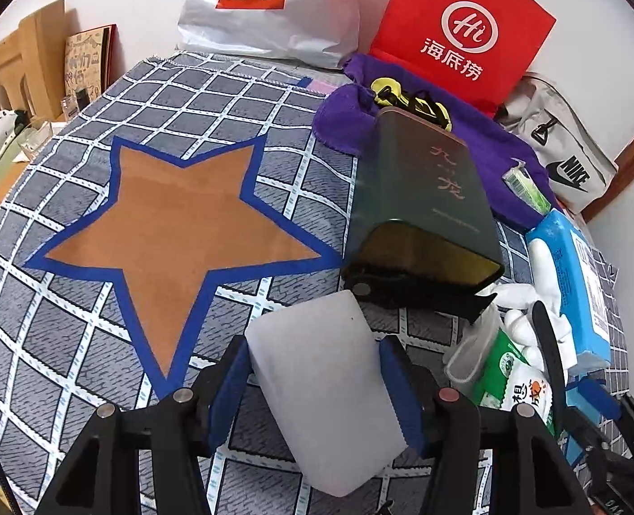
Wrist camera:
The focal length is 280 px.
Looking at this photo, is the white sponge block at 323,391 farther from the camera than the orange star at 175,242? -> no
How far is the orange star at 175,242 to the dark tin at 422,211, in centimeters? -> Somewhere around 13.1 centimeters.
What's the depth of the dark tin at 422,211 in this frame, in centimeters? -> The dark tin at 422,211 sits about 11.9 centimeters away.
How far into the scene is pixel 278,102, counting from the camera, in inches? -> 9.5 inches.
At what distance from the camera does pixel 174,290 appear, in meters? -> 0.130 meters from the camera.
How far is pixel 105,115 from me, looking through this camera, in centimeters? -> 17.7 centimeters from the camera.
